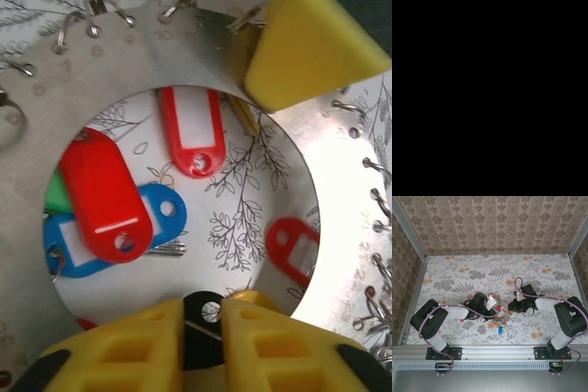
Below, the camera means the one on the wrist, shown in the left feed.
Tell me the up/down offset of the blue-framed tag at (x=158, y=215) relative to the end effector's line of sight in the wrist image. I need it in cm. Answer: 1.7 up
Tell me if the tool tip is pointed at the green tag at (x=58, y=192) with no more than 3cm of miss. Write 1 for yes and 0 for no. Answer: 0
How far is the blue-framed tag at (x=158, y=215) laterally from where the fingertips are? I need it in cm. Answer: 1.5 left
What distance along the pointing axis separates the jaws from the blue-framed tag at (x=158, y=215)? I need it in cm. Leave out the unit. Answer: 2.7
